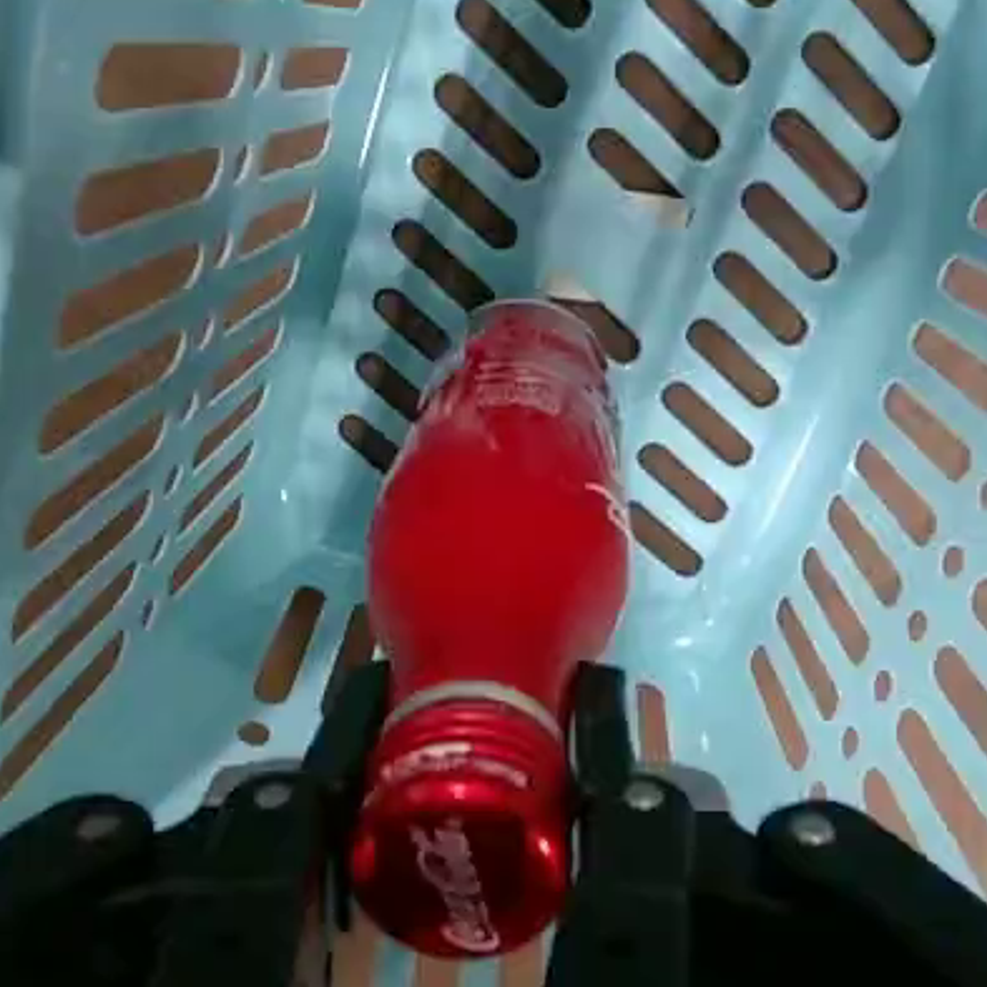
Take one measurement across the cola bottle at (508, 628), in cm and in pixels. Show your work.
Physical size ~ 4.1 cm
Edges: (371, 622), (612, 633)
Size in the image = sqrt((612 - 371)**2 + (633 - 622)**2) = 241 px
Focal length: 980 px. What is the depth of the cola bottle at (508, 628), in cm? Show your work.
Depth = focal length * physical size / size in the image = 980 * 4.1 / 241 = 16.7 cm
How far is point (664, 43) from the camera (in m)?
0.275
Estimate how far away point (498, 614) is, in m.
0.150
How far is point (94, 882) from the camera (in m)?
0.097
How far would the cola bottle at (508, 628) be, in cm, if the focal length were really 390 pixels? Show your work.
Depth = focal length * physical size / size in the image = 390 * 4.1 / 241 = 6.6 cm
